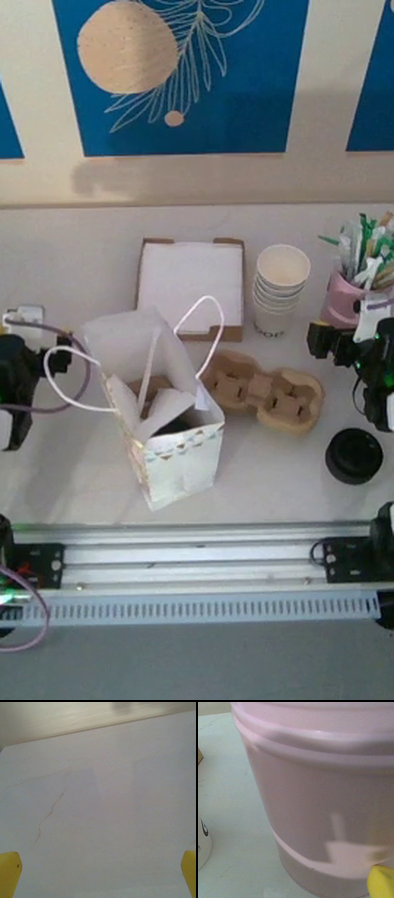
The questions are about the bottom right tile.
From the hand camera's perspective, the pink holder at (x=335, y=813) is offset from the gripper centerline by 46 mm up.
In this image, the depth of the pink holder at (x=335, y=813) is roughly 55 mm.
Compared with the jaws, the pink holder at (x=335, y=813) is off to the right.
